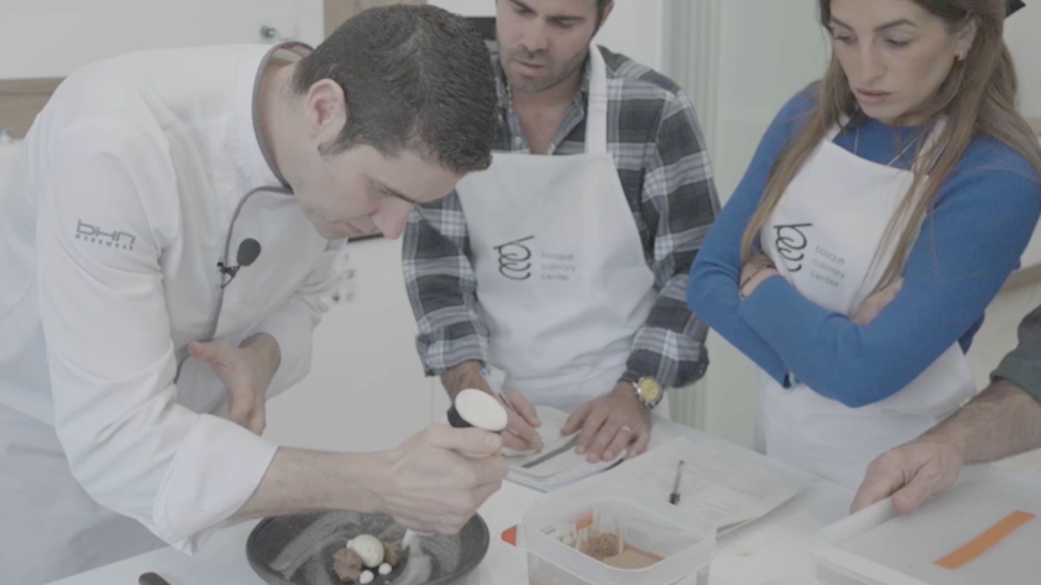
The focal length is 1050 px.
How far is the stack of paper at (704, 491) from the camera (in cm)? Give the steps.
Edge pixels: (548, 498), (807, 481)
True size across the line of sight ≈ 37.0 cm
Size in the image = √((807 − 548)² + (498 − 481)²) = 260 px
Depth = focal length × true size ÷ size in the image = 1050 × 37.0 ÷ 260 = 149.4 cm
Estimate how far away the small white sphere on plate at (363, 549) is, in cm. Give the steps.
Edge pixels: (355, 536), (381, 563)
True size across the line of sight ≈ 4.5 cm
Size in the image = √((381 − 355)² + (563 − 536)²) = 37 px
Depth = focal length × true size ÷ size in the image = 1050 × 4.5 ÷ 37 = 127.7 cm
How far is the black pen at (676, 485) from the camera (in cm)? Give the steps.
Edge pixels: (679, 460), (673, 504)
True size across the line of sight ≈ 6.2 cm
Size in the image = √((679 − 673)² + (504 − 460)²) = 44 px
Depth = focal length × true size ÷ size in the image = 1050 × 6.2 ÷ 44 = 148.0 cm
